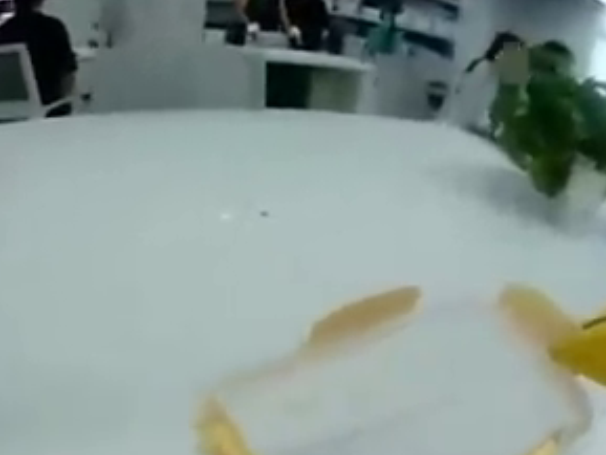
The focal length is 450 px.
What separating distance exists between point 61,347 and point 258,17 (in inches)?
137.97

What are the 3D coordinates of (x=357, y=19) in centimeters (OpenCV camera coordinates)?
(53.0, -196.9, 387.6)

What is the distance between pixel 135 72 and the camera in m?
0.93

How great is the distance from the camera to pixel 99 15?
5.673 ft

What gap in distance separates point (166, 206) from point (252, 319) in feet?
0.78

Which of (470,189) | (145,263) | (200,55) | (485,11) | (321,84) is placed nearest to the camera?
(145,263)

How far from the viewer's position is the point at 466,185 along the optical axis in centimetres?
78.4

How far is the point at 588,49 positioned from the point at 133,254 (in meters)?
5.33

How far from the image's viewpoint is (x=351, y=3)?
381.2 centimetres

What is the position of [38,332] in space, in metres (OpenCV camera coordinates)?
(-0.211, 0.079, 0.305)

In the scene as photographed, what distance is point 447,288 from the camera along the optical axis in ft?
1.46

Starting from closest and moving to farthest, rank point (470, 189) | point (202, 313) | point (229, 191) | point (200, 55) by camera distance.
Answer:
point (202, 313)
point (229, 191)
point (470, 189)
point (200, 55)

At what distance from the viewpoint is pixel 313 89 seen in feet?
10.22

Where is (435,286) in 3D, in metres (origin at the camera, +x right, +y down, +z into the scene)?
(0.138, 0.058, 0.449)

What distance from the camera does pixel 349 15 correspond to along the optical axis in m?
3.85

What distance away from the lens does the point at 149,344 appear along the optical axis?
315 millimetres

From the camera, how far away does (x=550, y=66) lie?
698 millimetres

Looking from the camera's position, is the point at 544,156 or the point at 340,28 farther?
the point at 340,28

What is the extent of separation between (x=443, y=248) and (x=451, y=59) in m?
4.73

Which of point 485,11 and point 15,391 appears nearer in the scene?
point 15,391

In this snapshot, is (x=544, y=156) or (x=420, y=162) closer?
(x=544, y=156)

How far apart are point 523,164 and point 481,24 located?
469.2cm

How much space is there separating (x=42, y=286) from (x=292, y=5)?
357.0cm
